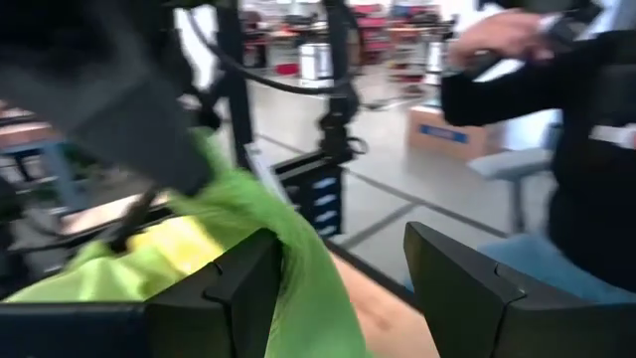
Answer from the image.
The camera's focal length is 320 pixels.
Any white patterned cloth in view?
No.
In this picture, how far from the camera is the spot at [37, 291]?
37.0 centimetres.
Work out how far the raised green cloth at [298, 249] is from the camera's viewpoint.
10.9 centimetres.
